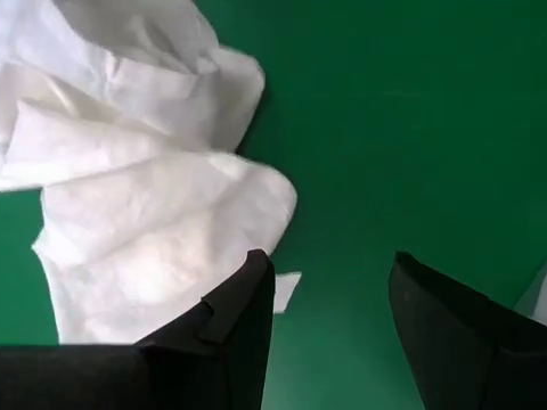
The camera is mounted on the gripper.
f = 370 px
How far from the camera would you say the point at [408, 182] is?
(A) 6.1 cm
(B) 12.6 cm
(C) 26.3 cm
(C)

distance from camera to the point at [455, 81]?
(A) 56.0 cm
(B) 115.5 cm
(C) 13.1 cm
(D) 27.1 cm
(D)

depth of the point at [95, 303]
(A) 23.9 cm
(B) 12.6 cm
(A)

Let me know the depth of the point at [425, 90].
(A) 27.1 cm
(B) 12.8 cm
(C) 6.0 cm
(A)

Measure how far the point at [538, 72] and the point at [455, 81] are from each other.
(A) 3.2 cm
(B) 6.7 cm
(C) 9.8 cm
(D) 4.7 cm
(B)

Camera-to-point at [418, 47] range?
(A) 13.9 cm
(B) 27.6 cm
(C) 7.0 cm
(B)

